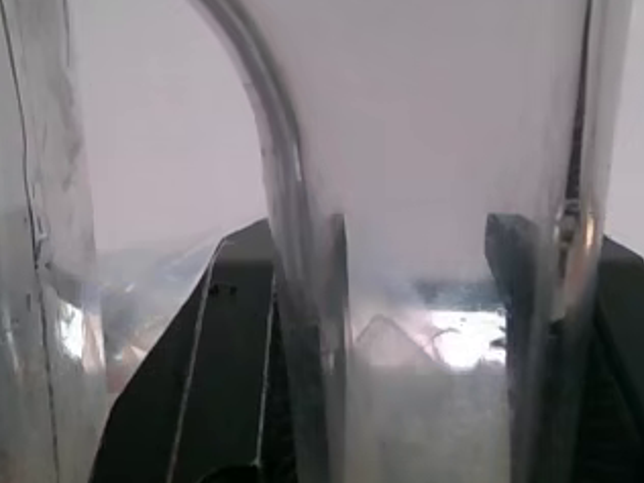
From the camera, how far is the spot at (x=636, y=290) (millimetres)? A rough figure will do.

I'd say 76 mm.

Find the distance between the spot at (x=141, y=386) and the camera. I need it in millimetres. A rough figure will do.

The spot at (x=141, y=386) sits about 66 mm away.

For this image, determine the depth of the spot at (x=245, y=359). I need it in millimetres. A rough figure will do.

I'd estimate 68 mm.

Report the depth value at the spot at (x=622, y=323). I need it in millimetres. A rough figure will do.

The depth is 72 mm.

